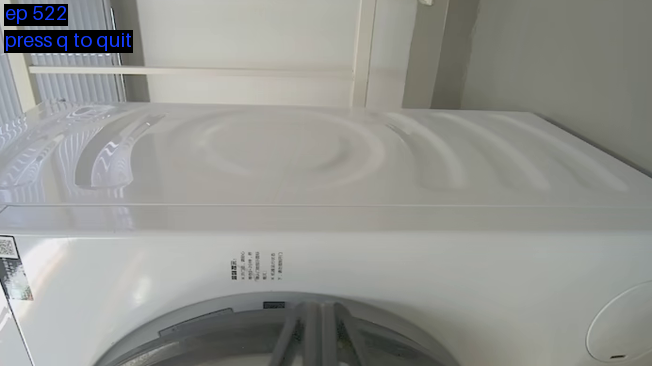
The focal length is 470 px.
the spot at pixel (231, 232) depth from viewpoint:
372 millimeters.
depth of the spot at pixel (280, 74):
1096 millimeters.
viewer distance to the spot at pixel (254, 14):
1049 millimeters.
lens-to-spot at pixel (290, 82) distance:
1111 millimeters.
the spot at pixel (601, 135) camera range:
637 millimeters.
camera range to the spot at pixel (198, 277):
378 millimeters.
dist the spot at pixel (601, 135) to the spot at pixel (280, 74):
686 millimeters.
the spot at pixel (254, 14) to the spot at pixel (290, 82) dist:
164 millimeters.
